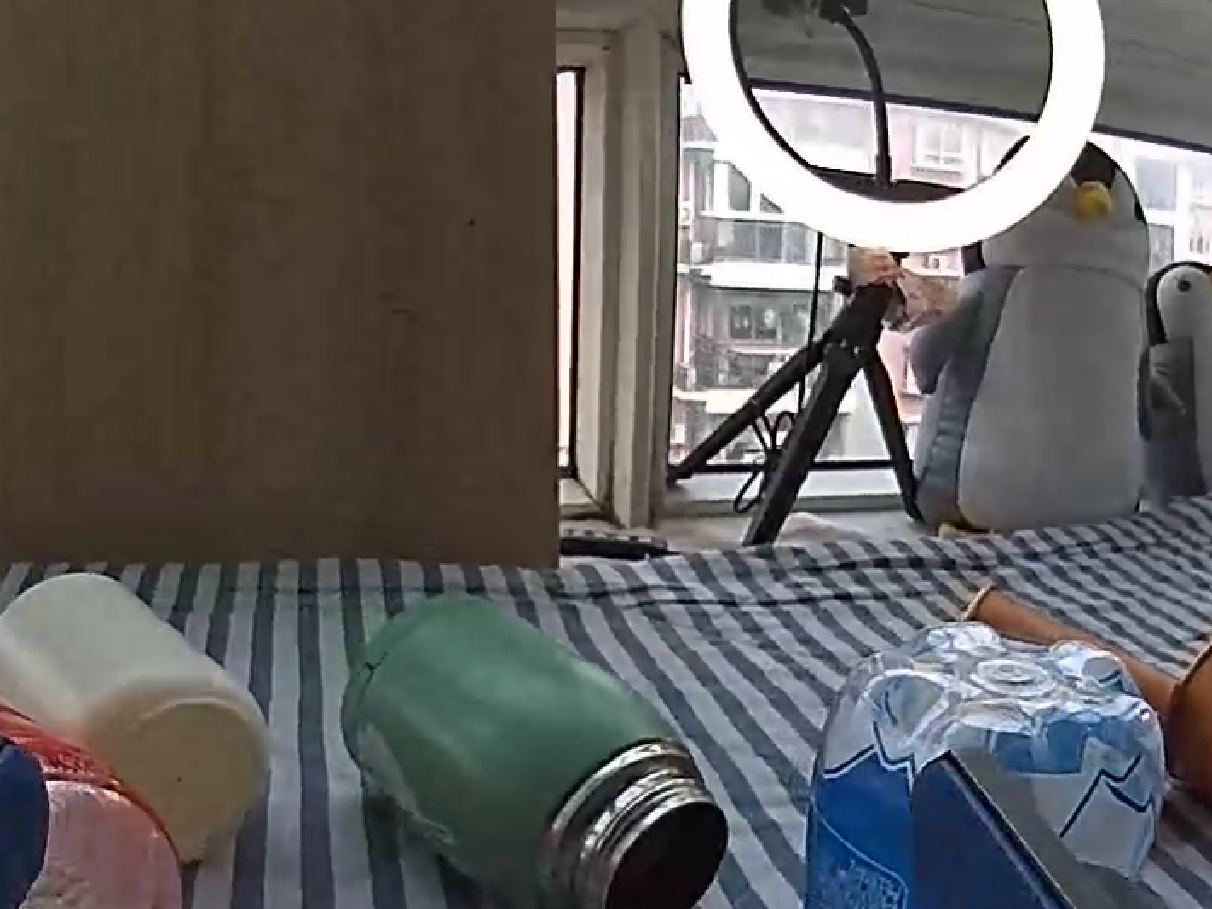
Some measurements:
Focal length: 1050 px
left or right: which way does the wooden board at (128, 236) go to reach the green flask? Answer: Right.
Can you confirm whether the green flask is wider than 0.1 m? Answer yes or no. Answer: No.
On the screen, to get to the green flask, which vertical direction does the wooden board at (128, 236) need to take? Answer: Down.
is the green flask closer to the camera than the wooden board at (128, 236) or farther? one word please Answer: Closer.
